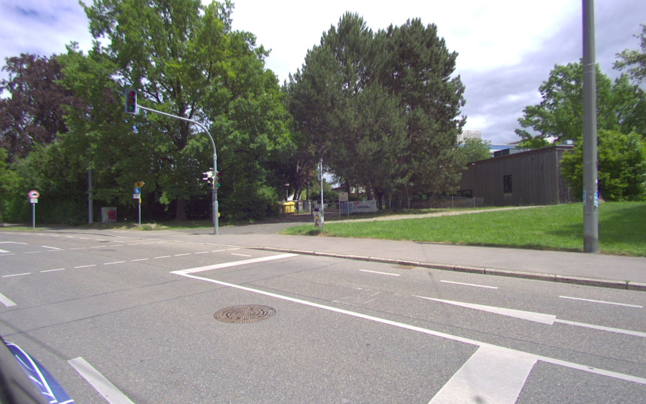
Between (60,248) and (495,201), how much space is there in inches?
1333

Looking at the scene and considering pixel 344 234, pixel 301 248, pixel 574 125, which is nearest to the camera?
pixel 301 248

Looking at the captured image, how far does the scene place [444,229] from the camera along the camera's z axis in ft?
49.7

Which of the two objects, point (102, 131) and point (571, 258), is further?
point (102, 131)

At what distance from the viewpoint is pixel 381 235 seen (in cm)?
1401

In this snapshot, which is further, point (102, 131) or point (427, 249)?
point (102, 131)

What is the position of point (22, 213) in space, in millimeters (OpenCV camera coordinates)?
(-30464, 1096, 34532)

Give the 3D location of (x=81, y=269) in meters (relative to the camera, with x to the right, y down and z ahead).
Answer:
(-6.06, 1.64, 8.59)

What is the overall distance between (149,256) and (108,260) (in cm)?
116

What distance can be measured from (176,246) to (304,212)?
27.6 metres

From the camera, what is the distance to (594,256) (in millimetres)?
8864

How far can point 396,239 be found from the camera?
42.8ft

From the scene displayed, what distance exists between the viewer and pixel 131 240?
18.0m

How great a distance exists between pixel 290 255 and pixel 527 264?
6505mm

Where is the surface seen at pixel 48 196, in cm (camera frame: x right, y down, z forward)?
(-2377, -43, 2954)

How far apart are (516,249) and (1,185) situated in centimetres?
3647

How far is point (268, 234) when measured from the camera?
1769 cm

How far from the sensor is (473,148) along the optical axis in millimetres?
62399

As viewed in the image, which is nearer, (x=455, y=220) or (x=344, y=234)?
(x=344, y=234)

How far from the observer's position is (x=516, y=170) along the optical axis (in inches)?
1241

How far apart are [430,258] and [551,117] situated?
42.3m

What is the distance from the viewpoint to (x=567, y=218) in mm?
15018

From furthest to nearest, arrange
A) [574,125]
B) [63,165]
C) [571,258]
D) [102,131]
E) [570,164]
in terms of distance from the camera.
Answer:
[574,125], [63,165], [102,131], [570,164], [571,258]
